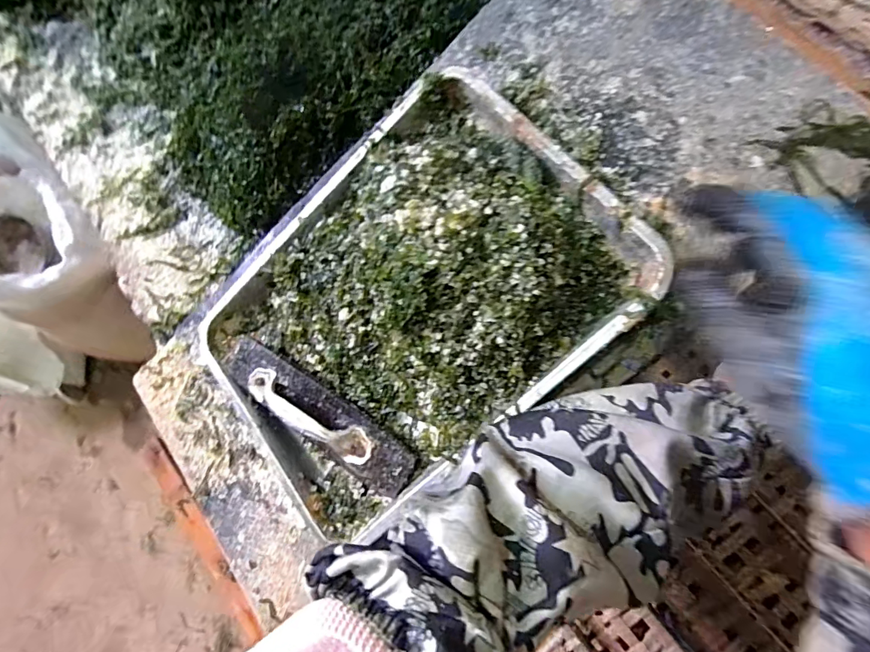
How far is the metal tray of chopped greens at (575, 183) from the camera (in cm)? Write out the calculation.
Edge pixels: (492, 86), (214, 376)
Physical size ≈ 36.1 cm
Size in the image = √((492 - 214)² + (376 - 86)²) = 402 px
Focal length ≈ 440 px
Depth = focal length × physical size / size in the image = 440 × 36.1 / 402 = 39.5 cm
